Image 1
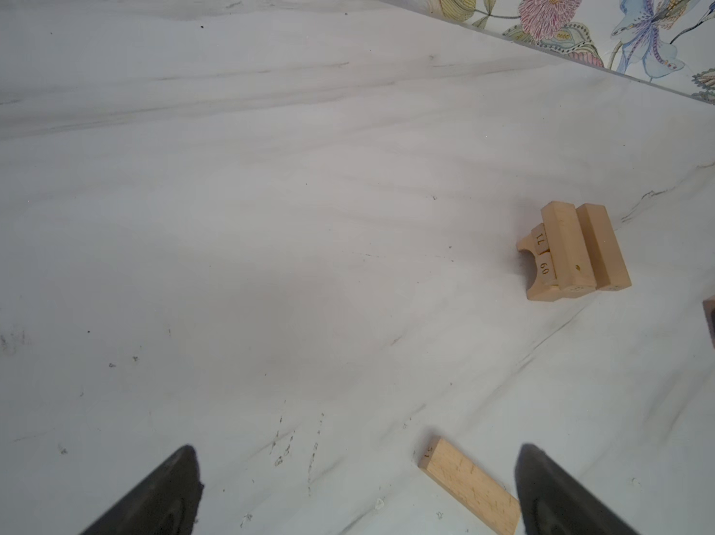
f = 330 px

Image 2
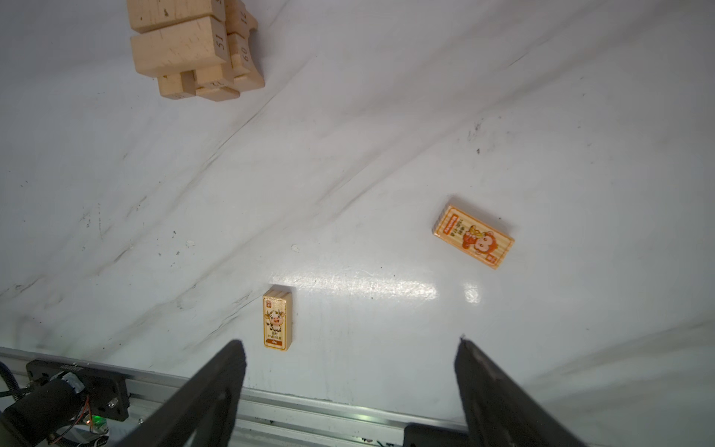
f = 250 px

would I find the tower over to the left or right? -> left
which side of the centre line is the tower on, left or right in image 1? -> right
